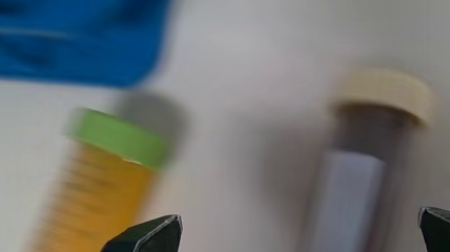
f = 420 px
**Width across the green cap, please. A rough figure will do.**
12 millimetres

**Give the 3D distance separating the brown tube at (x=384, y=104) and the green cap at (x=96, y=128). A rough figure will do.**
98 millimetres

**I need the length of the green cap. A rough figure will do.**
35 millimetres

